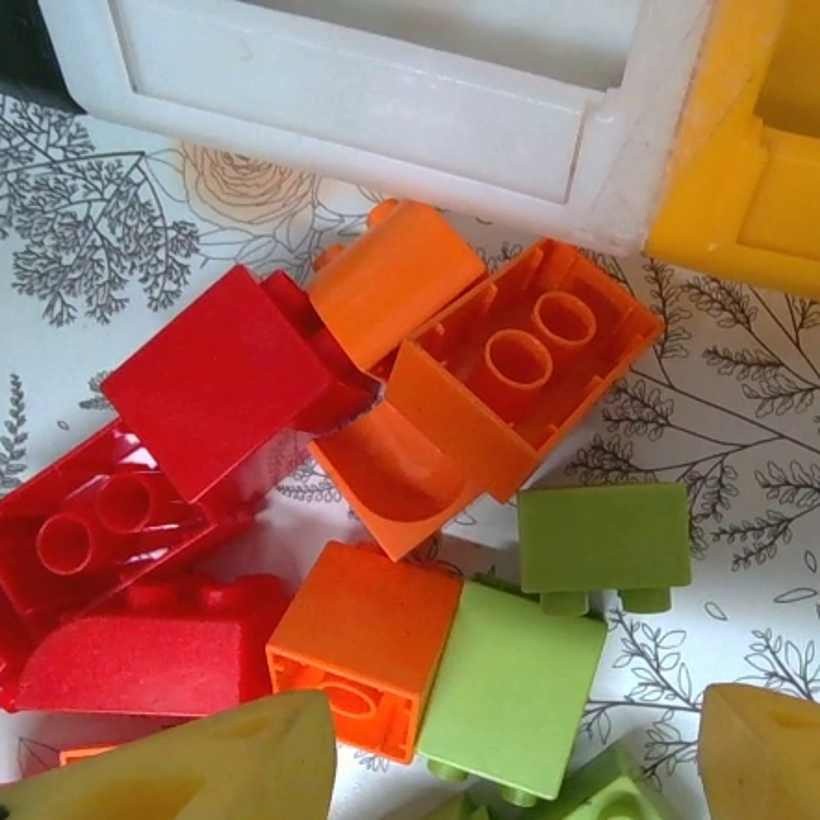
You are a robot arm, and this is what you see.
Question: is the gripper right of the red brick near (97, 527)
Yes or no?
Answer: yes

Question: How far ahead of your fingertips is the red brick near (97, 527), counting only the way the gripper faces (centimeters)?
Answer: 6.2 cm

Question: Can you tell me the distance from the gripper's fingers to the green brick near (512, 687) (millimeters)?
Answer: 58 mm

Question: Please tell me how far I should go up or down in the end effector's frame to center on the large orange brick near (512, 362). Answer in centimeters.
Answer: up: 2.7 cm

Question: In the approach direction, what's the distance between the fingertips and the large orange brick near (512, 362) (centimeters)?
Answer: 6.2 cm

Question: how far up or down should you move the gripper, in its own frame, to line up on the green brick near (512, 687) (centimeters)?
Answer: down: 3.7 cm

